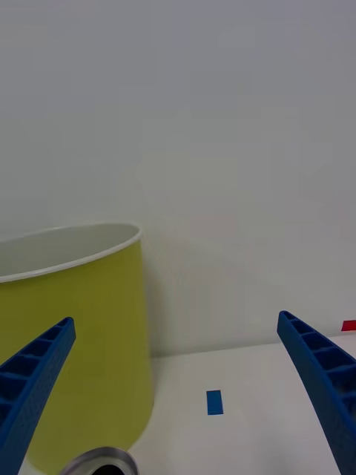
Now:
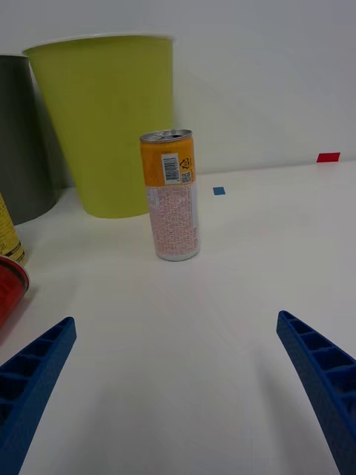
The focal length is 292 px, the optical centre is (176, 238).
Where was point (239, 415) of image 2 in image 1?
out of view
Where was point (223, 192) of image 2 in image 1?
[220, 409]
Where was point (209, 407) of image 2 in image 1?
out of view
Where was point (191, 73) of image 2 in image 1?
[174, 242]
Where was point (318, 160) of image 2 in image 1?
[343, 329]
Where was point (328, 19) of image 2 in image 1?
[335, 182]
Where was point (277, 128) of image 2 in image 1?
[286, 296]
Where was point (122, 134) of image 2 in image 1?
[63, 377]
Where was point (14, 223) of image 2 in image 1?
out of view
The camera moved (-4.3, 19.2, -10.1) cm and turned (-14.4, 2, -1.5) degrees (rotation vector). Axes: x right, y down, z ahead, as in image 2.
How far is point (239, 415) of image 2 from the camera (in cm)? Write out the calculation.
Same point in image 1: out of view, so can't triangulate
Depth by eye ≈ 17.6 cm
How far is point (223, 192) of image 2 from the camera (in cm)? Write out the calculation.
Same point in image 1: (220, 409)
Lens distortion: small
Without the rotation = (220, 409) rotated by (14.4, -2, 1.5) degrees = (203, 322)
Disparity in y = 322 - 192 = 130 px
Pixels from centre = 322 - 238 = 84 px
Depth = (focal length × move down - pixels from centre × move ahead) / disparity = (292 × 19.2 - 84 × (-10.1)) / 130 = (5606.4 - (-848.4)) / 130 = 6454.8 / 130 = 49.7 cm
